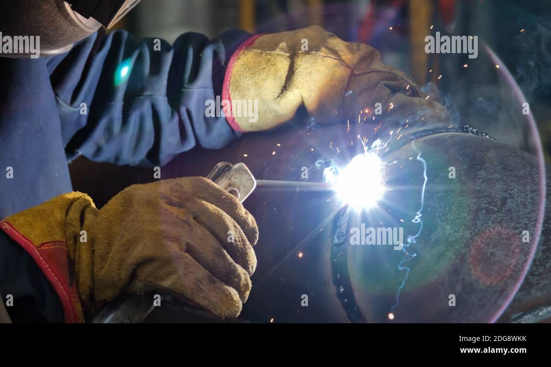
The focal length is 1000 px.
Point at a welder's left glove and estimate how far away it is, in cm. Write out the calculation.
Pixel: (318, 81)
Opposite edges: (226, 71), (445, 108)
Apparent span = sqrt((445 - 226)**2 + (108 - 71)**2) = 222 px
Physical span ~ 27.8 cm
Depth = focal length * physical span / apparent span = 1000 * 27.8 / 222 = 125.2 cm
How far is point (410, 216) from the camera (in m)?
1.018
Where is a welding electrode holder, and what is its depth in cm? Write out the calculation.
Pixel: (233, 179)
Opposite edges: (213, 169), (253, 189)
Apparent span = sqrt((253 - 213)**2 + (189 - 169)**2) = 45 px
Physical span ~ 4.7 cm
Depth = focal length * physical span / apparent span = 1000 * 4.7 / 45 = 104.4 cm
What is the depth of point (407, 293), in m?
1.009
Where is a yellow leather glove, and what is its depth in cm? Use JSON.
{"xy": [144, 244], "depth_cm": 97.6}
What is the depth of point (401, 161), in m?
1.058
